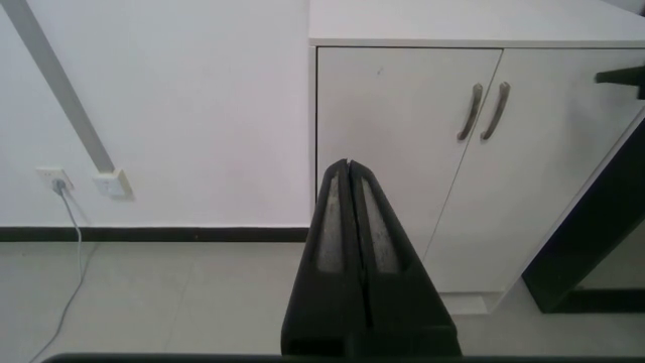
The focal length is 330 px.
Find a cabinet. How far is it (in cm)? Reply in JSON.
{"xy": [404, 141], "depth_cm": 60.2}
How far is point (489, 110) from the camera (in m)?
0.564
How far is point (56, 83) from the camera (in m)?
0.833
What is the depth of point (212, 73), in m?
0.842
